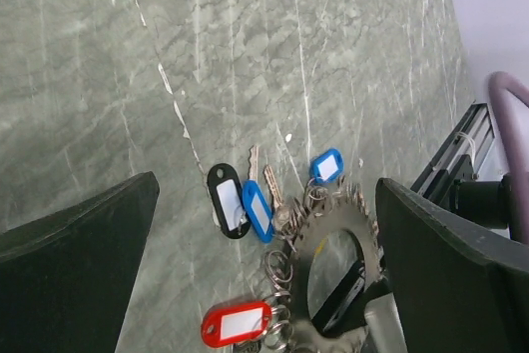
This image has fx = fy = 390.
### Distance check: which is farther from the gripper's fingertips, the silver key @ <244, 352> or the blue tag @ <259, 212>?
silver key

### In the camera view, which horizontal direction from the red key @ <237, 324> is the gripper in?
right

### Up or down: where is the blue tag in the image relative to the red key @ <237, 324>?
up

